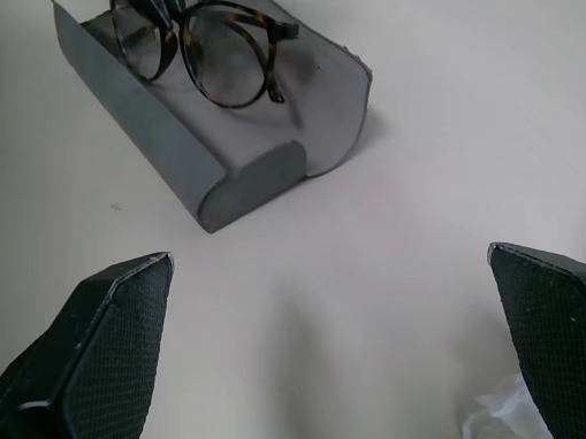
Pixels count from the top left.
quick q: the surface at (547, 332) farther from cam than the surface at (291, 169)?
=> no
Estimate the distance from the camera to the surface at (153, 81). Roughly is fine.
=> 258 mm
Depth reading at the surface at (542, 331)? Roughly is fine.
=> 80 mm
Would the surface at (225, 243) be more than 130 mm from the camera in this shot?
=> yes
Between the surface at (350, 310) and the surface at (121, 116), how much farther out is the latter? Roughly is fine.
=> 32 mm
